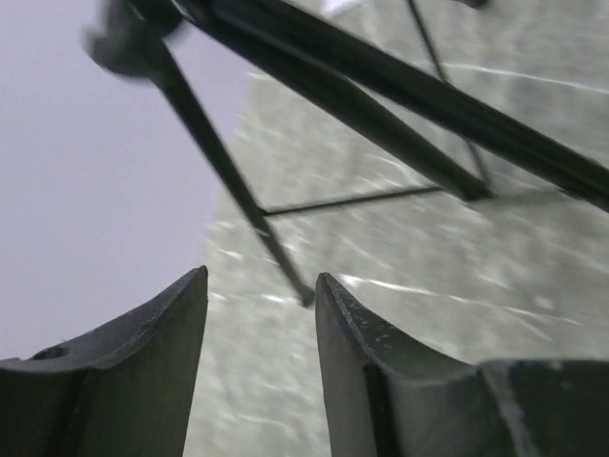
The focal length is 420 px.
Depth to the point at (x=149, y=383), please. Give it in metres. approximately 0.080m
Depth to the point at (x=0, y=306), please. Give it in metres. approximately 0.455m
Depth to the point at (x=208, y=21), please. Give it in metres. approximately 0.135m
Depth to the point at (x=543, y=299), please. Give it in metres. approximately 0.277m
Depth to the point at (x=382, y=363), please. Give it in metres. approximately 0.072m
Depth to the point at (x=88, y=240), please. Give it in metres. approximately 0.512m
